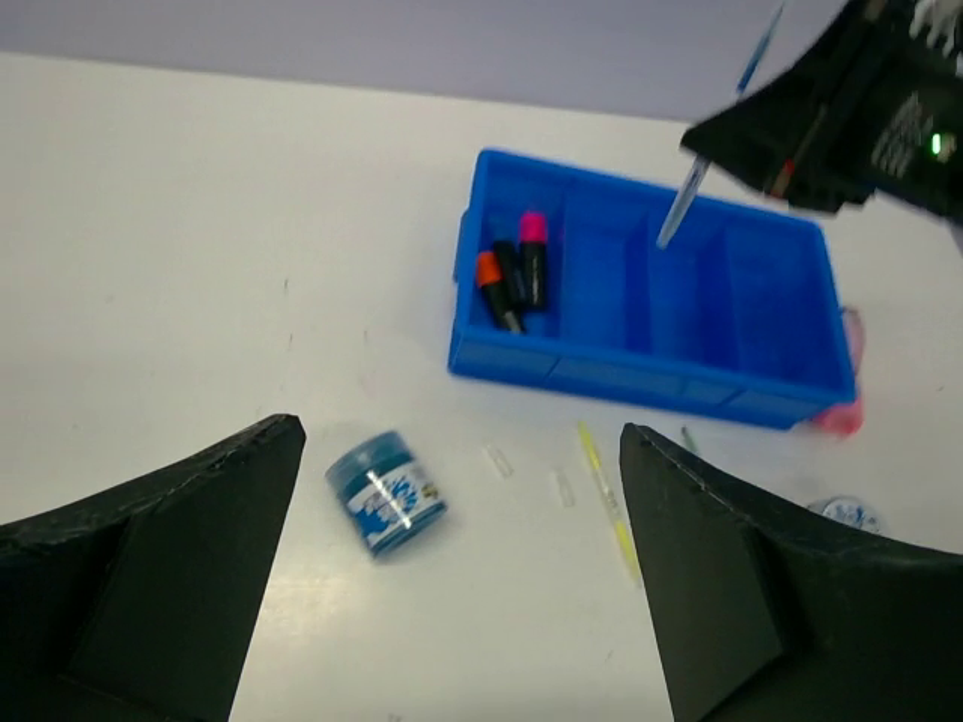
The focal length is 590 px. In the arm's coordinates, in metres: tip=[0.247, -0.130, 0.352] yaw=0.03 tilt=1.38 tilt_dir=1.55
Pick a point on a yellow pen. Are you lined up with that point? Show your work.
Yellow pen: pixel (587, 442)
Going straight down, the gripper lands at: (368, 596)
Gap right in the picture: about 0.177 m
Gap up in the picture: about 0.131 m
Picture right, in the arm's axes = (cos(yaw), sin(yaw)) = (cos(0.03), sin(0.03)) = (1.000, 0.030)
Picture up, in the arm's axes = (-sin(yaw), cos(yaw)) = (-0.030, 1.000)
Move = gap right * picture right + gap up * picture up = 0.177 * (1.000, 0.030) + 0.131 * (-0.030, 1.000) = (0.173, 0.136) m
New position = tip + move = (0.247, -0.130) + (0.173, 0.136) = (0.420, 0.006) m
Distance to move = sqrt(0.173^2 + 0.136^2) = 0.220 m
Lined up (within 0.02 m)? 0.220 >= 0.02, so no
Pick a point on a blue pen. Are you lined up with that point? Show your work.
Blue pen: pixel (700, 161)
Going straight down, the gripper lands at: (368, 596)
Gap right in the picture: about 0.165 m
Gap up in the picture: about 0.229 m
Picture right, in the arm's axes = (cos(yaw), sin(yaw)) = (cos(0.03), sin(0.03)) = (1.000, 0.030)
Picture up, in the arm's axes = (-sin(yaw), cos(yaw)) = (-0.030, 1.000)
Move = gap right * picture right + gap up * picture up = 0.165 * (1.000, 0.030) + 0.229 * (-0.030, 1.000) = (0.158, 0.234) m
New position = tip + move = (0.247, -0.130) + (0.158, 0.234) = (0.405, 0.104) m
Distance to move = sqrt(0.158^2 + 0.234^2) = 0.282 m
Lined up (within 0.02 m)? 0.282 >= 0.02, so no
